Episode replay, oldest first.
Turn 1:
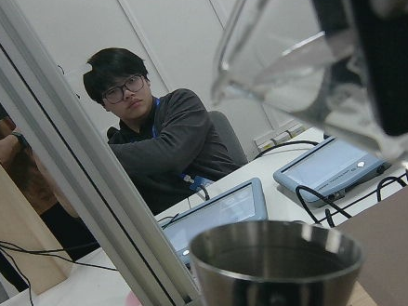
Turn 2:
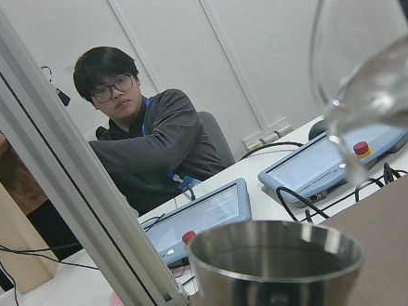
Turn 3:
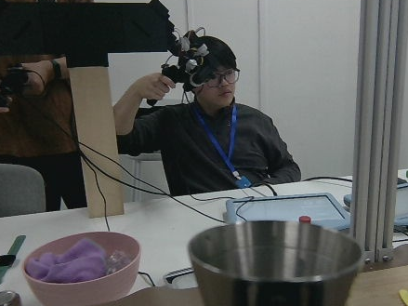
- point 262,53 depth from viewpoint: 252.9 cm
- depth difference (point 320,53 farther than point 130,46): 151.8 cm
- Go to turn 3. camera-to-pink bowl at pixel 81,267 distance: 70.1 cm
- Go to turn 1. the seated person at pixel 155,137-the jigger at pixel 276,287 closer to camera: the jigger
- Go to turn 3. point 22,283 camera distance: 86.0 cm
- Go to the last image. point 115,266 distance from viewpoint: 76.5 cm
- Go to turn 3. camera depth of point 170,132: 159.1 cm
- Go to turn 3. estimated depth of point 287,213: 106.4 cm
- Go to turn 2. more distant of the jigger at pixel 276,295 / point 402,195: point 402,195
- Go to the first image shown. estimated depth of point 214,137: 140.1 cm
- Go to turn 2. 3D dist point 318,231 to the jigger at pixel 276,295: 5.5 cm
